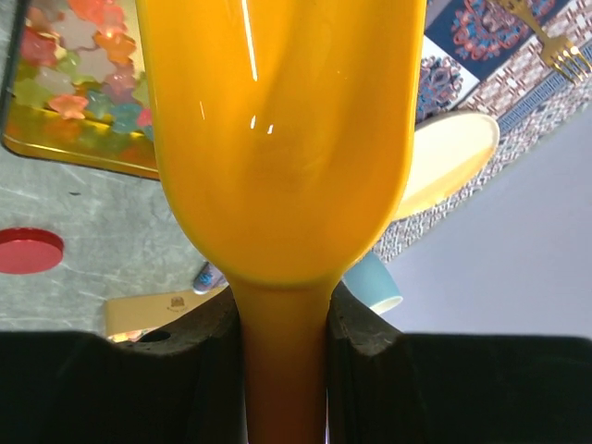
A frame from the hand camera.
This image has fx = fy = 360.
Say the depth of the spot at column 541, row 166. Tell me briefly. It's about 58.0 centimeters away.
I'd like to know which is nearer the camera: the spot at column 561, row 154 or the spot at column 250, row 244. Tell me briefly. It looks like the spot at column 250, row 244 is nearer.
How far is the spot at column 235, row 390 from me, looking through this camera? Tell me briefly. The depth is 8.9 centimeters.
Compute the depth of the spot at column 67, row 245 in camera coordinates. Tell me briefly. I'd say 37.1 centimeters.
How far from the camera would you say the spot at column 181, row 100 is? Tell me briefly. 8.3 centimeters from the camera.
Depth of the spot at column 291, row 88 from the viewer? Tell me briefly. The depth is 8.6 centimeters.
